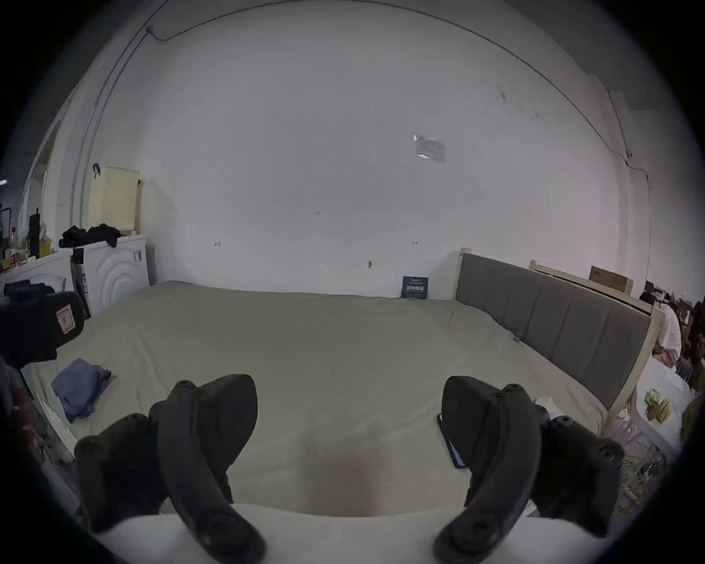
The point at (203,391) has a depth from the camera of 0.062 meters.
The point at (401,338) has a depth from the camera of 0.729 meters.
Comparing the point at (395,350) and the point at (343,98), the more distant object is the point at (343,98).
Measured from the camera, the point at (353,403) is 0.422 meters away.
The nearer to the camera, of the point at (300,401) and the point at (505,161), is the point at (300,401).
